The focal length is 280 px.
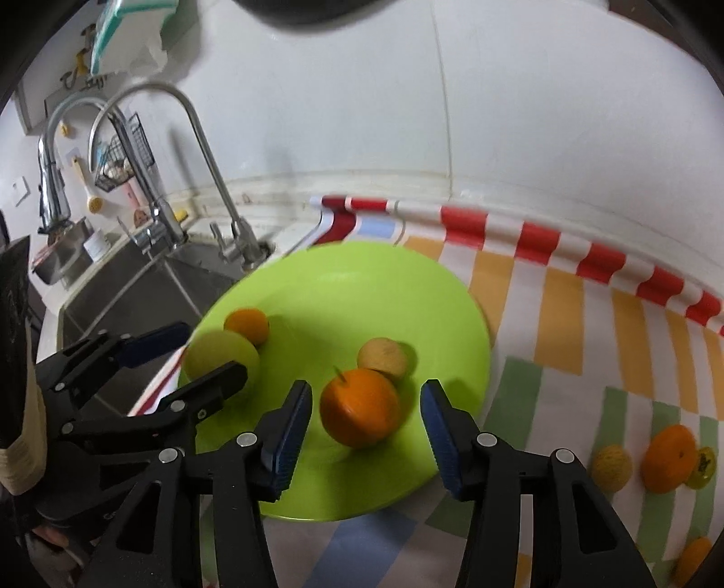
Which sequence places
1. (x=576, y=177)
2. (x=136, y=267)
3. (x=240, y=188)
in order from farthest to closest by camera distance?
(x=136, y=267), (x=240, y=188), (x=576, y=177)

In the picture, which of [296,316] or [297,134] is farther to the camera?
[297,134]

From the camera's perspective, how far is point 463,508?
0.108m

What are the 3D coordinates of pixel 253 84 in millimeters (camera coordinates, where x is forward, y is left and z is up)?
(234, 137, 275)

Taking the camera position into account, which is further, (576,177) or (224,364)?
(576,177)

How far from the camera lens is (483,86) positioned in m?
0.152

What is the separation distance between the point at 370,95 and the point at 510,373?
0.853 ft

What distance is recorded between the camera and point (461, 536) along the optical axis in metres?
0.098

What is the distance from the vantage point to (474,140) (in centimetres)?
19.4

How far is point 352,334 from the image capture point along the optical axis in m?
0.196

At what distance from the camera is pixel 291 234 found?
333mm

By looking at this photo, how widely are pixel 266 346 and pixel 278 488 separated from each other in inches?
5.89

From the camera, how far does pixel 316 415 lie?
0.157m

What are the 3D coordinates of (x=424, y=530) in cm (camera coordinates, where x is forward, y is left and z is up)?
(10.4, -2.9, -10.9)

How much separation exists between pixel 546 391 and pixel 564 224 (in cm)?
14.5

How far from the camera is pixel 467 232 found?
0.241 m

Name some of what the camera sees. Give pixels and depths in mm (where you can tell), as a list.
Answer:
- small orange fruit (693, 554)
- big green fruit (217, 351): 147 mm
- stem (340, 375)
- small tan fruit (383, 358): 151 mm
- lime green plate (353, 276): 231 mm

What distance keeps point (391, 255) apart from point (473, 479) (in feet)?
0.626
